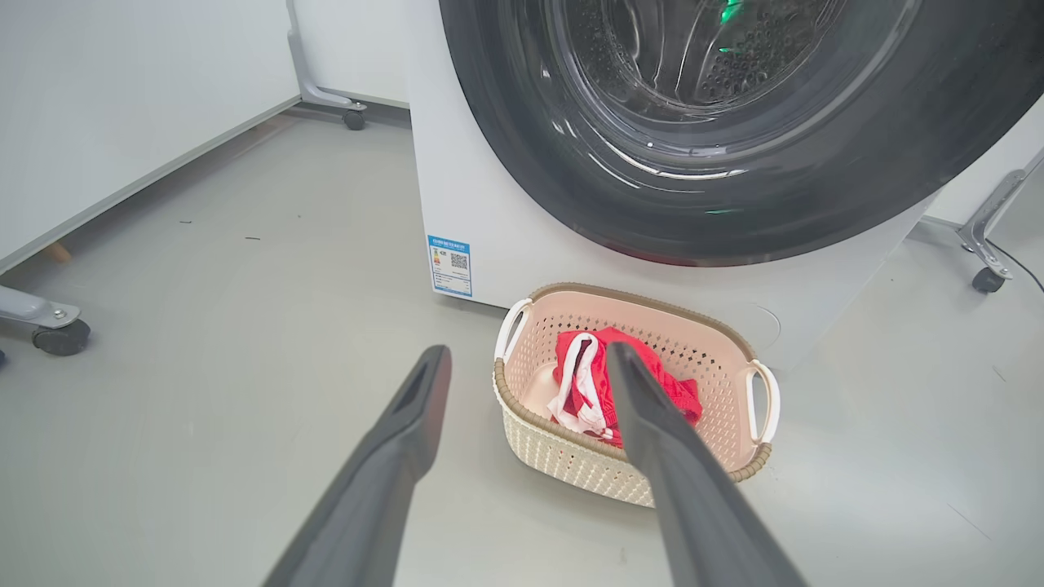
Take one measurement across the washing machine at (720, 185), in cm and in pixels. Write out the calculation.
Actual size ≈ 53.6 cm
Edge pixels: (419, 185), (944, 185)
Size in pixels = 944 − 419 = 525 px
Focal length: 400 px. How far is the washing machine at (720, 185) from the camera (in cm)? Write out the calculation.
Depth = focal length × actual size ÷ size in pixels = 400 × 53.6 ÷ 525 = 40.8 cm
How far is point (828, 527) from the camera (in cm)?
43.8
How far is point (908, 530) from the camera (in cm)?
44.1
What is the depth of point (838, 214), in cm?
36.9
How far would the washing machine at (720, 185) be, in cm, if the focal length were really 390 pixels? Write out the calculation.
Depth = focal length × actual size ÷ size in pixels = 390 × 53.6 ÷ 525 = 39.8 cm
